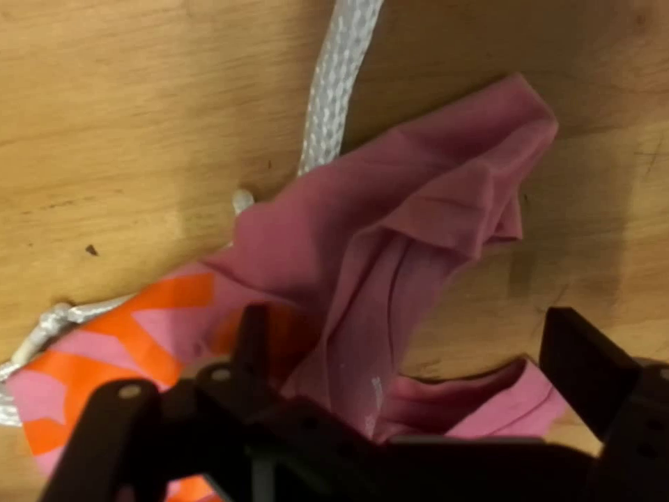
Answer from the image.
How far are the point at x=173, y=190 and the pink cloth @ x=350, y=231 from each other? No need to be exact.
Approx. 7 cm
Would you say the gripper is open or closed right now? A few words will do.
It looks open
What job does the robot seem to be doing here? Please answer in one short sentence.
It seems to be handling or picking up a crumpled pink and orange cloth on a wooden surface.
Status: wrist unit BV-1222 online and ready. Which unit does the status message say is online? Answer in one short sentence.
The status message says unit BV-1222 is online.
distance from camera to the pink cloth @ x=350, y=231? No need to be exact.
Approx. 16 cm
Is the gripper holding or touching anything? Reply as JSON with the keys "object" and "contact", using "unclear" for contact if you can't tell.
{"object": "pink and orange fabric", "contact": "unclear"}
Camera distance of the point at x=366, y=382? No need to be exact.
Approx. 16 cm
